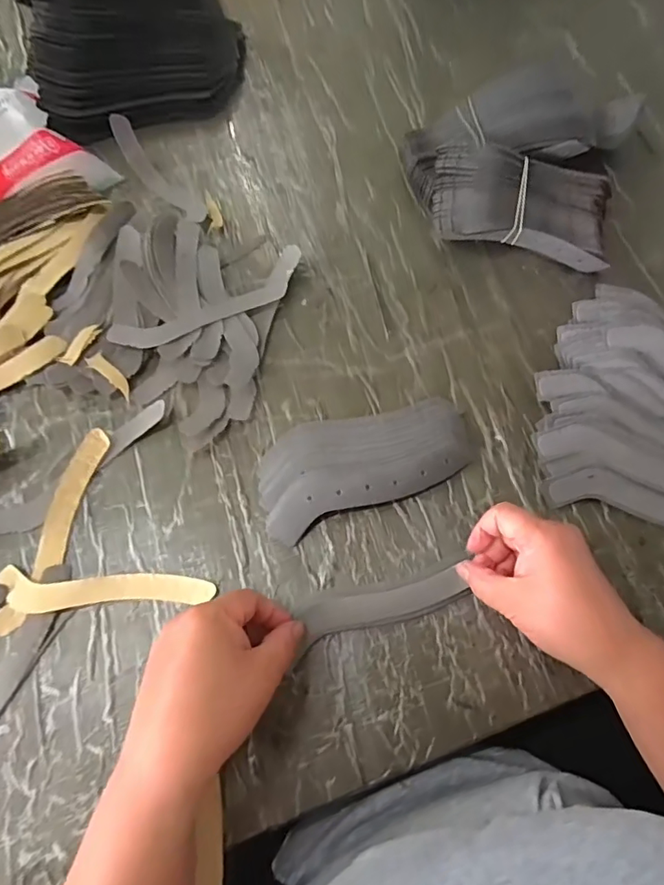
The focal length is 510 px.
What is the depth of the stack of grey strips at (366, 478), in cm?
41.4
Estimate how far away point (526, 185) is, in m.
0.457
